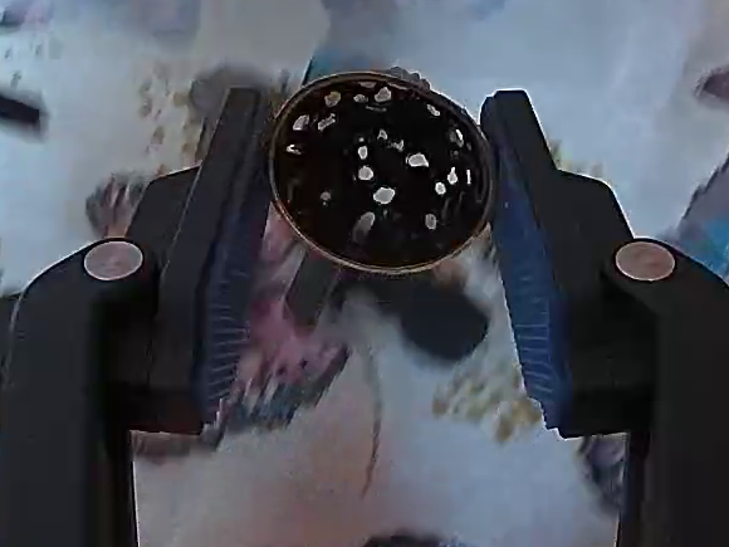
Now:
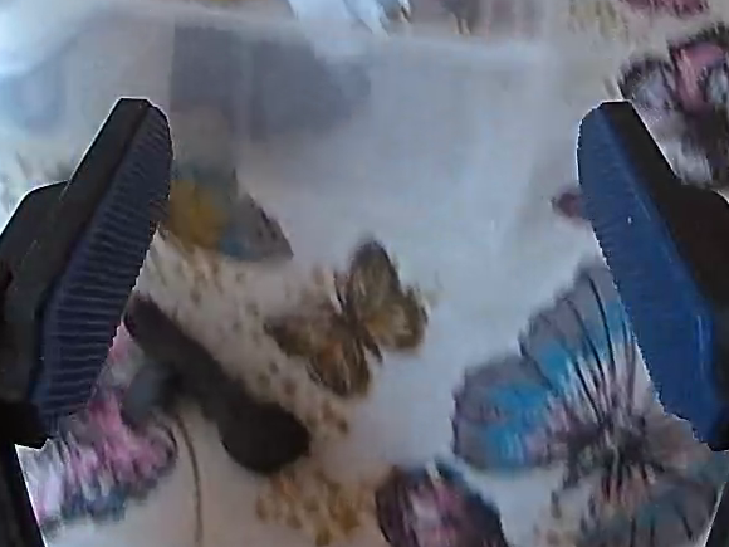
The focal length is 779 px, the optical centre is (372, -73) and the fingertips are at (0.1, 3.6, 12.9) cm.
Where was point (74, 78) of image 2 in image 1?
out of view
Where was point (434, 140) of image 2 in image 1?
[587, 25]
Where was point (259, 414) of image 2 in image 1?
[435, 301]
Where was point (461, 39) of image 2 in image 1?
out of view
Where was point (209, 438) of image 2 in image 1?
[382, 330]
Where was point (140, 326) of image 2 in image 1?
[299, 221]
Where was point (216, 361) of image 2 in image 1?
[383, 251]
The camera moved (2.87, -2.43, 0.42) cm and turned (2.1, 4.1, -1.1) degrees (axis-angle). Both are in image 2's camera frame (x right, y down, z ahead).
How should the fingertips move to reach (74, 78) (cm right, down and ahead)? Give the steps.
Match in image 1: out of view, so can't triangulate
Depth ≈ 22.0 cm
Right of the camera ≈ -9.0 cm
Down from the camera ≈ 4.6 cm
From the fingertips = (right, down, depth) − fingertips = (-9.0, 4.6, 22.0) − (0.1, 3.6, 12.9) = (-9.1, 1.0, 9.1) cm
Between the fingers? no
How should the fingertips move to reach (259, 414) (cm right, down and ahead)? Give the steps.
Match in image 1: (435, 301)
Lens distortion: too large to triangulate
Depth ≈ 15.5 cm
Right of the camera ≈ -2.6 cm
Down from the camera ≈ 11.4 cm
From the fingertips = (right, down, depth) − fingertips = (-2.6, 11.4, 15.5) − (0.1, 3.6, 12.9) = (-2.7, 7.8, 2.6) cm
Between the fingers? no
